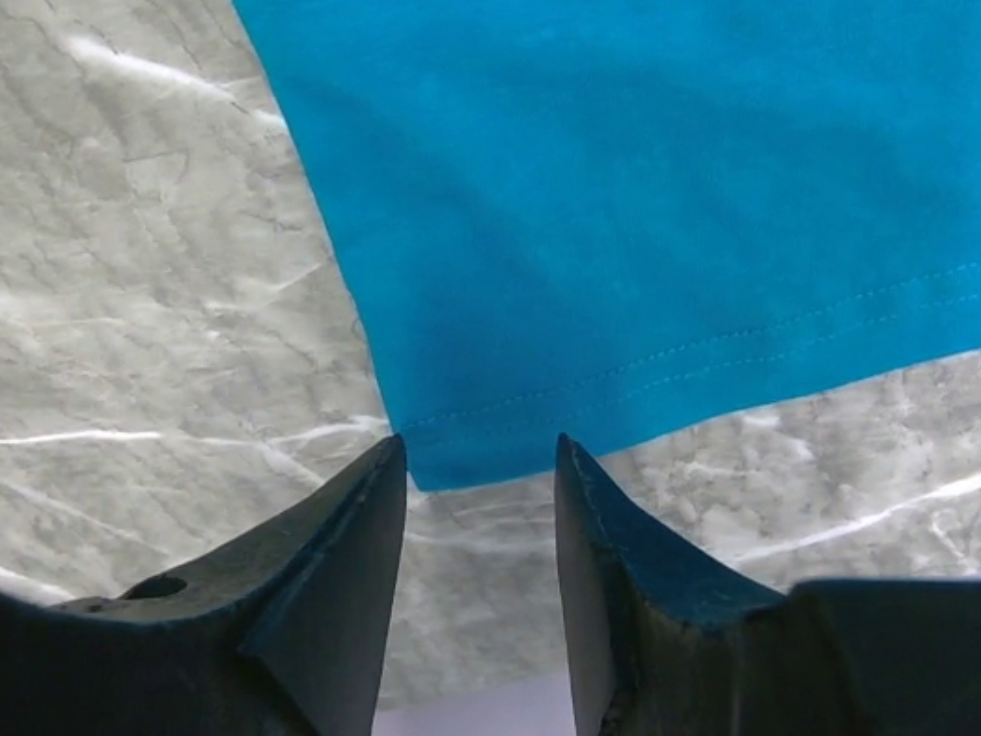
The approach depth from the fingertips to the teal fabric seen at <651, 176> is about 3 cm.
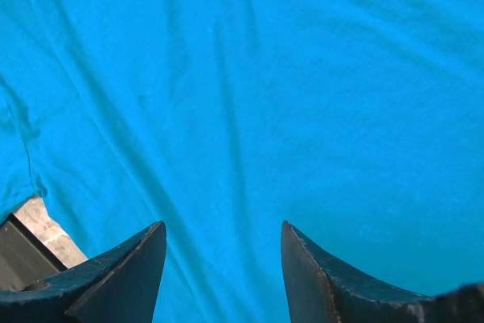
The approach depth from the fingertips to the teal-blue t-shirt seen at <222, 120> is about 12 cm.
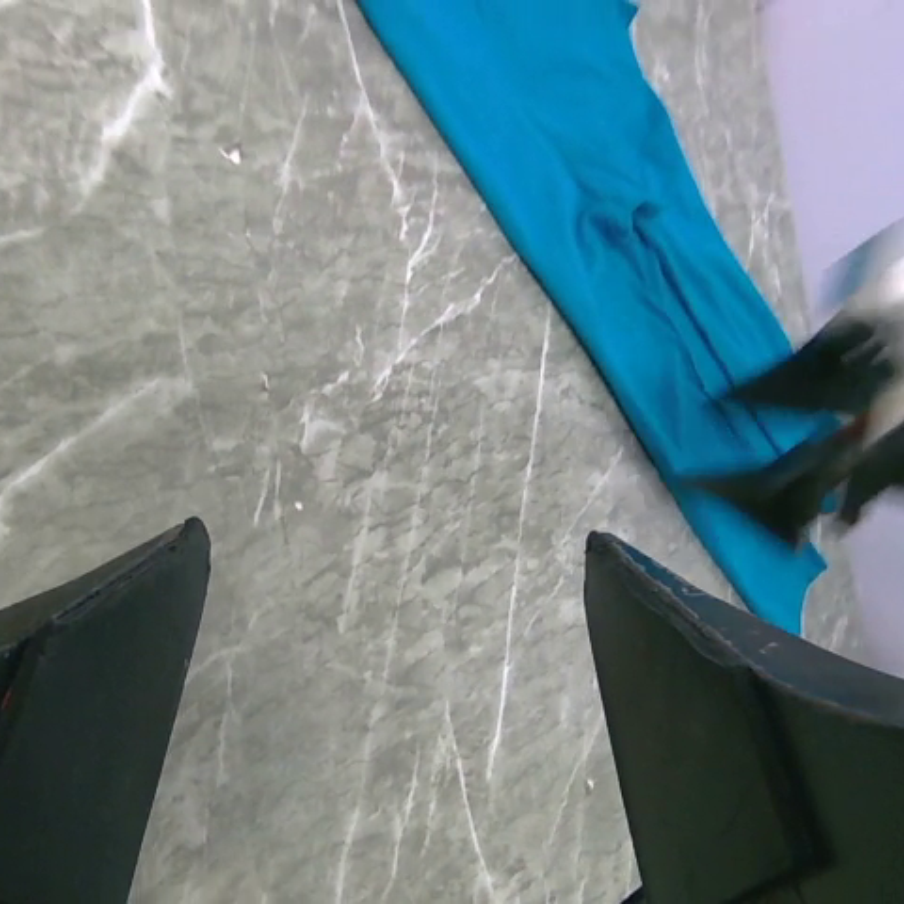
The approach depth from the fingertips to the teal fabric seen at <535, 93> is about 39 cm.
